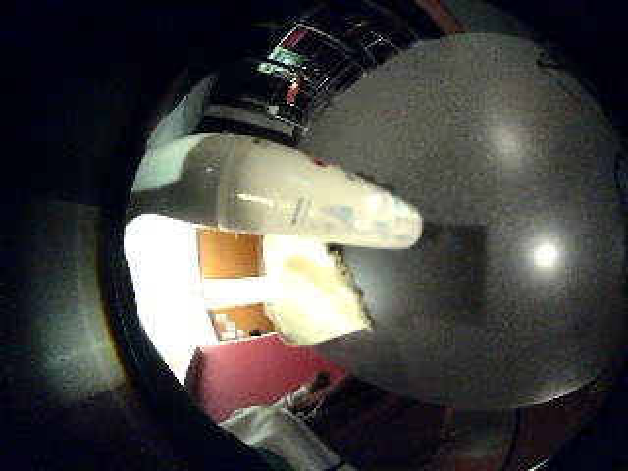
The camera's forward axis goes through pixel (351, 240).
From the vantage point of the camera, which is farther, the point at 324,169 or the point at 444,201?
the point at 444,201

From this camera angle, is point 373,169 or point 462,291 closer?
point 462,291

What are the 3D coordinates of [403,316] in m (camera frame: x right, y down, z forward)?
(0.065, 0.096, 0.167)

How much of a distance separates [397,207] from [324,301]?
208mm

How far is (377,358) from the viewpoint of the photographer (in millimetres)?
191

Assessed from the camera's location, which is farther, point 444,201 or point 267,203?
point 444,201

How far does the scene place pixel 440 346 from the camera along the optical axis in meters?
0.126

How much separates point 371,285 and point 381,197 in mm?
140

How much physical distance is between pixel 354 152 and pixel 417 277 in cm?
23.0

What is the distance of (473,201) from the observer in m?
0.113

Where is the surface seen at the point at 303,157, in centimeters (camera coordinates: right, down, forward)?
(-2.6, -4.5, 7.1)

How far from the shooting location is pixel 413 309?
6.24 inches

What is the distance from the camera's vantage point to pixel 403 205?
0.425ft

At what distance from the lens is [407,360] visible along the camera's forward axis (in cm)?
15.5

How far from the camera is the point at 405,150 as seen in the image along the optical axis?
169 mm

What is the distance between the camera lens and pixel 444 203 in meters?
0.136

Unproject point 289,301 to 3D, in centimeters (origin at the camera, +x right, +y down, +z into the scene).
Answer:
(-14.0, 13.8, 30.7)

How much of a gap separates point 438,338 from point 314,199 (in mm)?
184

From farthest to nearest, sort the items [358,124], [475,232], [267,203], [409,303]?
[358,124]
[409,303]
[475,232]
[267,203]

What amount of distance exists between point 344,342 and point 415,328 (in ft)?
0.531

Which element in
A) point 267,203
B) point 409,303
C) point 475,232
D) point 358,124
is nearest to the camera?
point 267,203

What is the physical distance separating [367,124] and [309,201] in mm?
245

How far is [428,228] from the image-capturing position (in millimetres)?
150
